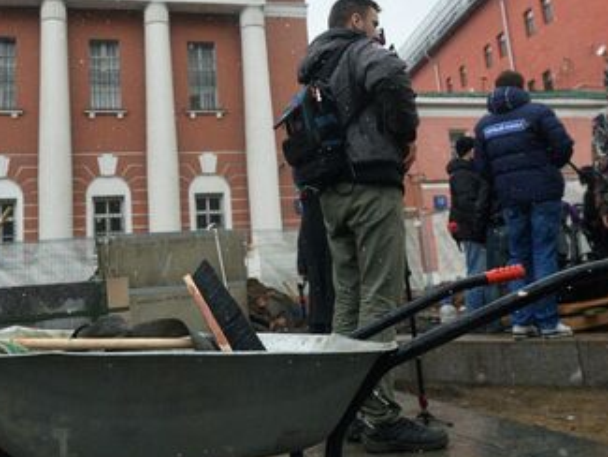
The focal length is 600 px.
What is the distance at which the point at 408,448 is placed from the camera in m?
2.96

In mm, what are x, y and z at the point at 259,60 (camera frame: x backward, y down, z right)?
(-18399, -5161, -1485)

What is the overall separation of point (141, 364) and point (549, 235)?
4065mm

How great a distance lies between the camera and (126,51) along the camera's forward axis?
1796 cm

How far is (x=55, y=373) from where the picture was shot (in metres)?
1.16

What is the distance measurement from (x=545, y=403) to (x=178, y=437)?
133 inches

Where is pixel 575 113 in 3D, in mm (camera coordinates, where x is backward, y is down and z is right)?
(-24905, -4452, 10208)

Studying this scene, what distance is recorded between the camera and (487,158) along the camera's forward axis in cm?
498

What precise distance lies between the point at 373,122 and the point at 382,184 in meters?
0.33

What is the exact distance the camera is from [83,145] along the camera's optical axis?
55.4 feet

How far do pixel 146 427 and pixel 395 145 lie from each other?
231cm

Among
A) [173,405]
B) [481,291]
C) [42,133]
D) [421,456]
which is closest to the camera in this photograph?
[173,405]

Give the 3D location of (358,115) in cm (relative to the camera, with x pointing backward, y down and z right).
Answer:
(-321, -59, 26)

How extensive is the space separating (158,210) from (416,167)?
36.8ft

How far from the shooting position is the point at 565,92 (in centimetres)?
2521

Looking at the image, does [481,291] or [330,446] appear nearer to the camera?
[330,446]

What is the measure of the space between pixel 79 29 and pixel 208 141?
5.28 meters

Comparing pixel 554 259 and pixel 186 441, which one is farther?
pixel 554 259

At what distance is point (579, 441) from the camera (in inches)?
120

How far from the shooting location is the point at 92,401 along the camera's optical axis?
47.1 inches

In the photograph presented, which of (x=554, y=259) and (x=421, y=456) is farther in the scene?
(x=554, y=259)

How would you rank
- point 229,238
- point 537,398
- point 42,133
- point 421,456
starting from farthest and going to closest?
point 42,133 > point 229,238 > point 537,398 > point 421,456

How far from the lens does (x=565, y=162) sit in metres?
4.73
